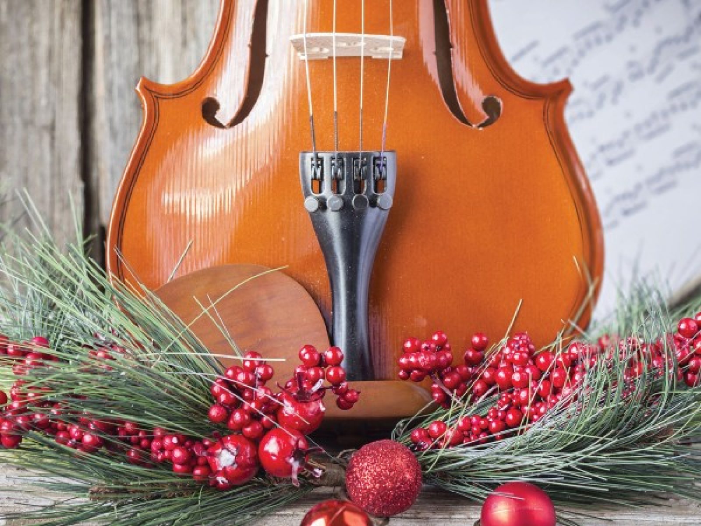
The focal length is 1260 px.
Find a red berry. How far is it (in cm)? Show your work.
Position in the image: (233, 459)
Edge pixels: (207, 449), (257, 470)
Size in pixels = sqrt((257 - 207)^2 + (470 - 449)^2) = 54 px
Actual size ≈ 1.8 cm
Depth = focal length * actual size / size in pixels = 1260 * 1.8 / 54 = 42.0 cm
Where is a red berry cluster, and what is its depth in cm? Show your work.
Position in the image: (444, 367)
Edge pixels: (399, 356), (488, 385)
Size in pixels = sqrt((488 - 399)^2 + (385 - 356)^2) = 94 px
Actual size ≈ 3.4 cm
Depth = focal length * actual size / size in pixels = 1260 * 3.4 / 94 = 45.6 cm
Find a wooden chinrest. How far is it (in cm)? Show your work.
Position in the image: (275, 329)
Edge pixels: (174, 279), (415, 412)
Size in pixels = sqrt((415 - 174)^2 + (412 - 279)^2) = 275 px
Actual size ≈ 10.7 cm
Depth = focal length * actual size / size in pixels = 1260 * 10.7 / 275 = 49.0 cm
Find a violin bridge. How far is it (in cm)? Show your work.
Position in the image: (347, 45)
Edge pixels: (292, 44), (403, 45)
Size in pixels = sqrt((403 - 292)^2 + (45 - 44)^2) = 111 px
Actual size ≈ 4.5 cm
Depth = focal length * actual size / size in pixels = 1260 * 4.5 / 111 = 51.1 cm
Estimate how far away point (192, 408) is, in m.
0.426
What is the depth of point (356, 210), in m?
0.490
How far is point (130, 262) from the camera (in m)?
0.512
